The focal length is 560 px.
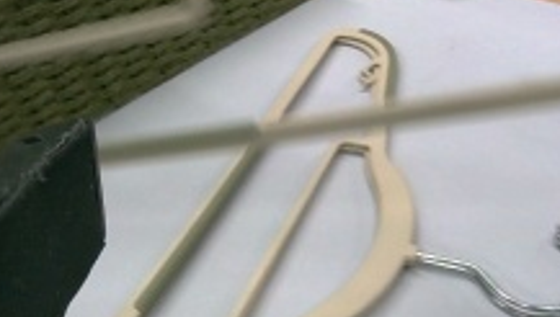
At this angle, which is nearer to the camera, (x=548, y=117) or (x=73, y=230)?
(x=73, y=230)

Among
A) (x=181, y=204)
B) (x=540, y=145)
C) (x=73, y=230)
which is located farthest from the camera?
(x=181, y=204)

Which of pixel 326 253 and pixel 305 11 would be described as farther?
pixel 305 11

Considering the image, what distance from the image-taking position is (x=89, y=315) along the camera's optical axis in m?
0.306

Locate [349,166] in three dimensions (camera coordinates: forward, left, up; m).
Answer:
(0.350, -0.044, -0.004)

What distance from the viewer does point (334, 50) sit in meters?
0.455

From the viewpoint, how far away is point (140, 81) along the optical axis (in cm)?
45.8

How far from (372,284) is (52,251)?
0.698 ft

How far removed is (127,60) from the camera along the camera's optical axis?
0.444 m

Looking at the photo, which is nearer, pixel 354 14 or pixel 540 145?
pixel 540 145

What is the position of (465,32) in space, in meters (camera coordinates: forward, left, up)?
(0.434, -0.148, 0.101)

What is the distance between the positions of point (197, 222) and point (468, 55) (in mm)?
233

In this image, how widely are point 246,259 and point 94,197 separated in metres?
0.224

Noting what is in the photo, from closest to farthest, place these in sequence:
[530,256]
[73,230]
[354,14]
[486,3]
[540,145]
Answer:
[73,230]
[530,256]
[540,145]
[486,3]
[354,14]

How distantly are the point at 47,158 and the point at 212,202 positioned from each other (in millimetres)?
263

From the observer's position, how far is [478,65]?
0.397 metres

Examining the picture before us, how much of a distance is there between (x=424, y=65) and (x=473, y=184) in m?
0.129

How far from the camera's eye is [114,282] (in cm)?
32.0

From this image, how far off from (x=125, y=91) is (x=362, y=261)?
0.255m

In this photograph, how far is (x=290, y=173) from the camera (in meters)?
0.356

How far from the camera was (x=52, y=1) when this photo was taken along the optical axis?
0.392m

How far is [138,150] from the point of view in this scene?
38.6 cm

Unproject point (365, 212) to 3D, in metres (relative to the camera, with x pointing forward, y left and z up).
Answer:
(0.318, -0.048, -0.030)
